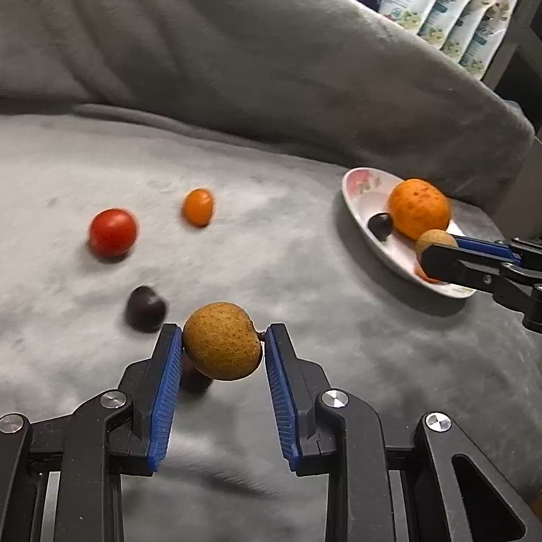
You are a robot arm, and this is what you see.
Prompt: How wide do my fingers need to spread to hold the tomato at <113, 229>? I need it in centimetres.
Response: 3cm

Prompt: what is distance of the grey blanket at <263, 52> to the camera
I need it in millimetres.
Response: 292mm

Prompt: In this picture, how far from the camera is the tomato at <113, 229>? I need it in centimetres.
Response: 20cm

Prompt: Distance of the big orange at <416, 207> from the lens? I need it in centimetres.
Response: 30cm

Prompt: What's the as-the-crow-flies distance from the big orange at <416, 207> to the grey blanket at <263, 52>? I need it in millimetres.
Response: 211mm

